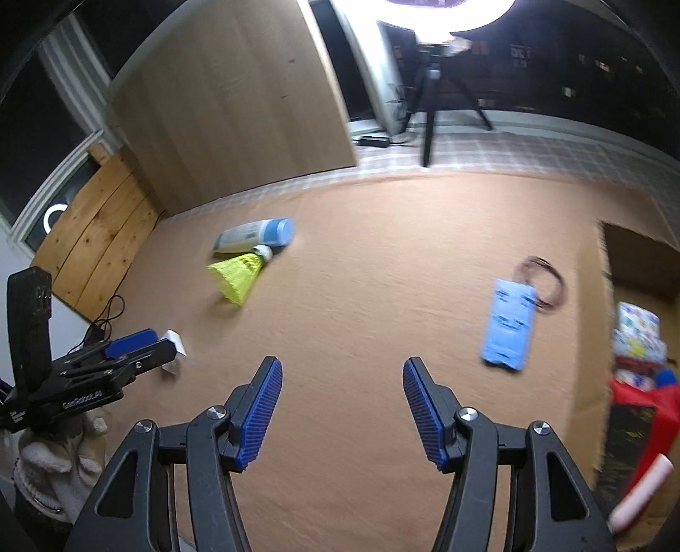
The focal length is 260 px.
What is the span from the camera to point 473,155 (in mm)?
307

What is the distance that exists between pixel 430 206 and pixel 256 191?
32.0 cm

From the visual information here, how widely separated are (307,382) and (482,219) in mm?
238

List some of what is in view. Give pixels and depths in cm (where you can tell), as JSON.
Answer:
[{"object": "cardboard box", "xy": [638, 263]}, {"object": "blue pack", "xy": [508, 329], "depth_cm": 17.4}]

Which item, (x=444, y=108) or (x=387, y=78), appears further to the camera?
(x=444, y=108)

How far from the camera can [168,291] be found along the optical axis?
1.233 feet

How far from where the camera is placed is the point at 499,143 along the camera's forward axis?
308mm

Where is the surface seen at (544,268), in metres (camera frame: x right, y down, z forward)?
(0.188, -0.025, 0.190)

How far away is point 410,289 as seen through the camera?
0.755 feet

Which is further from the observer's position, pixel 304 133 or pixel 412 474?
pixel 304 133

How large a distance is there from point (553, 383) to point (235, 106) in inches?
21.44

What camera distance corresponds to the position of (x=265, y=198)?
0.410 meters

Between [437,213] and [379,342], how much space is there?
158 mm

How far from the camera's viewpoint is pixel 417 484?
0.471 feet

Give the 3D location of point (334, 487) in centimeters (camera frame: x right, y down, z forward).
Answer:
(-0.5, 14.4, 16.0)

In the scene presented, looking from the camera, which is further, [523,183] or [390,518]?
[523,183]

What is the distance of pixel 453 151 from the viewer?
325mm

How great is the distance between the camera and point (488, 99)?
31.6 cm
